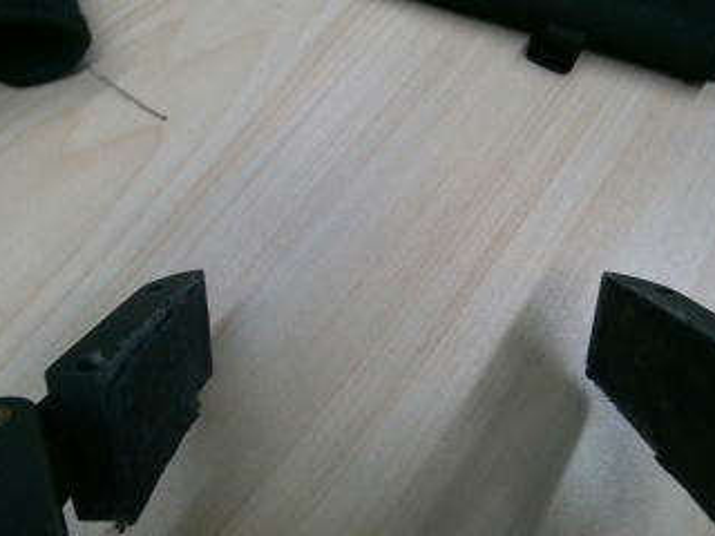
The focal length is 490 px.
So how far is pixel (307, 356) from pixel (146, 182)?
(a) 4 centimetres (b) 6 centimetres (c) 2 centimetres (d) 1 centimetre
b
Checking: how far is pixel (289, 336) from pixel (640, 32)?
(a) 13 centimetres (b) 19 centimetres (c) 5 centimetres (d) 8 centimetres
a
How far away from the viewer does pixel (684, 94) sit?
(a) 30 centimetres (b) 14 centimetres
b
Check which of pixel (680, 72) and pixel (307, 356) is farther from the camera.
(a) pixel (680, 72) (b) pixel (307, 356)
a
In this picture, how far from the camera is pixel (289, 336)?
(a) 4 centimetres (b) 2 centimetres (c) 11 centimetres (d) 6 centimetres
c
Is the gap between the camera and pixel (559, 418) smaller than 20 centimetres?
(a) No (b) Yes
b
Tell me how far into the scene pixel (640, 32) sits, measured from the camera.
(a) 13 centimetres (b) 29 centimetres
a
